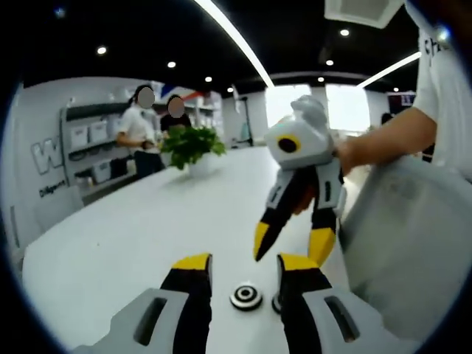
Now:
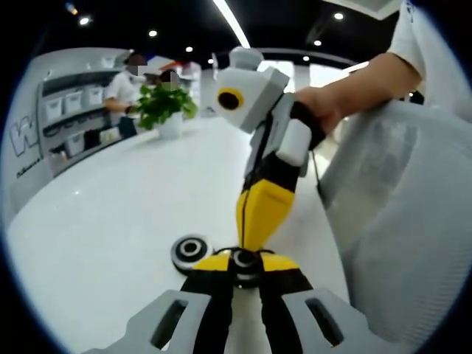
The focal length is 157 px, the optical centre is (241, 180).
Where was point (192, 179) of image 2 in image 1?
[232, 229]
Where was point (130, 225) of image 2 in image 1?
hidden
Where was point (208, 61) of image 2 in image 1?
[227, 90]
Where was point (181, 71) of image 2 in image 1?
[203, 102]
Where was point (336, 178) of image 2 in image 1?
[354, 225]
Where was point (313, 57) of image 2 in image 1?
[327, 77]
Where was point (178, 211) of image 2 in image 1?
[226, 261]
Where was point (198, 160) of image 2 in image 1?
[235, 207]
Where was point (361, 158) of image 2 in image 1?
[375, 209]
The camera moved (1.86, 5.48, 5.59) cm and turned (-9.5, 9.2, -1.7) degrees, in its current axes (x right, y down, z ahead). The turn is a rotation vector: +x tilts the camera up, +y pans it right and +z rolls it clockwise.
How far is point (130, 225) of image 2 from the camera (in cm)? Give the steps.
In image 1: hidden, so can't triangulate
Depth by eye: about 17.6 cm
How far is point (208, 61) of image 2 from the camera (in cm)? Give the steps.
In image 1: (227, 90)
Lens distortion: too large to triangulate
Depth by eye: about 395.9 cm
